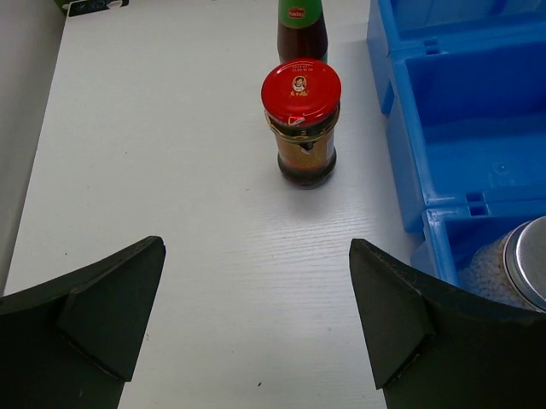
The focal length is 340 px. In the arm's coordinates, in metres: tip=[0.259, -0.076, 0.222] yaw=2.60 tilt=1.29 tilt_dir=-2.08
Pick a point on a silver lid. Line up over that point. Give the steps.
Silver lid: pixel (525, 243)
Spot straight below the gripper: (286, 304)
Gap right in the picture ≈ 0.148 m
Gap up in the picture ≈ 0.013 m
Picture right, in the arm's axes = (cos(yaw), sin(yaw)) = (cos(2.60), sin(2.60)) = (-0.857, 0.516)
Picture up, in the arm's axes = (-sin(yaw), cos(yaw)) = (-0.516, -0.857)
Move = gap right × picture right + gap up × picture up = 0.148 × (-0.857, 0.516) + 0.013 × (-0.516, -0.857) = (-0.134, 0.065) m
New position = tip + move = (0.259, -0.076) + (-0.134, 0.065) = (0.125, -0.011) m
Distance to move = √((-0.134)² + 0.065²) = 0.149 m
Lined up before moving (within 0.02 m)? 0.149 ≥ 0.02, so no
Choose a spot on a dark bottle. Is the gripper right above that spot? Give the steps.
Dark bottle: pixel (302, 37)
Spot straight below the gripper: (286, 304)
Gap right in the picture ≈ 0.028 m
Gap up in the picture ≈ 0.231 m
Picture right, in the arm's axes = (cos(yaw), sin(yaw)) = (cos(2.60), sin(2.60)) = (-0.857, 0.516)
Picture up, in the arm's axes = (-sin(yaw), cos(yaw)) = (-0.516, -0.857)
Move = gap right × picture right + gap up × picture up = 0.028 × (-0.857, 0.516) + 0.231 × (-0.516, -0.857) = (-0.143, -0.184) m
New position = tip + move = (0.259, -0.076) + (-0.143, -0.184) = (0.116, -0.260) m
Distance to move = √((-0.143)² + (-0.184)²) = 0.233 m
Lined up (within 0.02 m)? 0.233 ≥ 0.02, so no
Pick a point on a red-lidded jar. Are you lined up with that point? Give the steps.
Red-lidded jar: pixel (302, 89)
Spot straight below the gripper: (286, 304)
Gap right in the picture ≈ 0.025 m
Gap up in the picture ≈ 0.152 m
Picture right, in the arm's axes = (cos(yaw), sin(yaw)) = (cos(2.60), sin(2.60)) = (-0.857, 0.516)
Picture up, in the arm's axes = (-sin(yaw), cos(yaw)) = (-0.516, -0.857)
Move = gap right × picture right + gap up × picture up = 0.025 × (-0.857, 0.516) + 0.152 × (-0.516, -0.857) = (-0.100, -0.117) m
New position = tip + move = (0.259, -0.076) + (-0.100, -0.117) = (0.159, -0.193) m
Distance to move = √((-0.100)² + (-0.117)²) = 0.154 m
Lined up (within 0.02 m)? 0.154 ≥ 0.02, so no
